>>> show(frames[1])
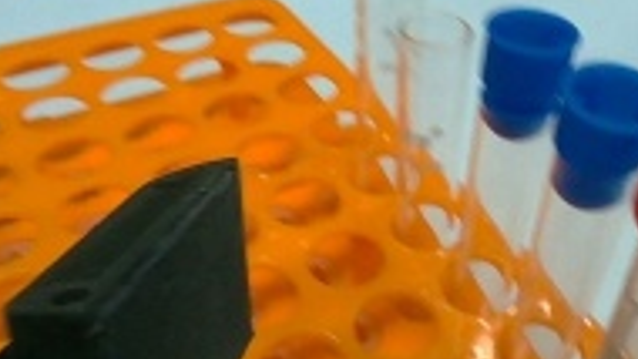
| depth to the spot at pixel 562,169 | 11cm |
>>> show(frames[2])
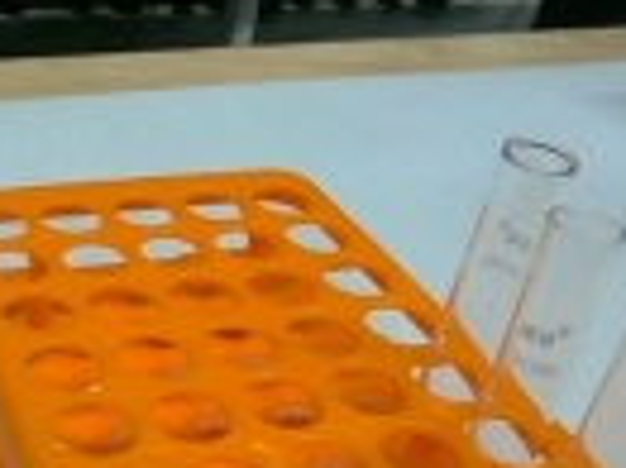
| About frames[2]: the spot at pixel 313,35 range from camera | 251cm |
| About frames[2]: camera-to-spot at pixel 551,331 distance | 23cm |
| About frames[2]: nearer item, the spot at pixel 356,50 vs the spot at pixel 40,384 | the spot at pixel 40,384 |
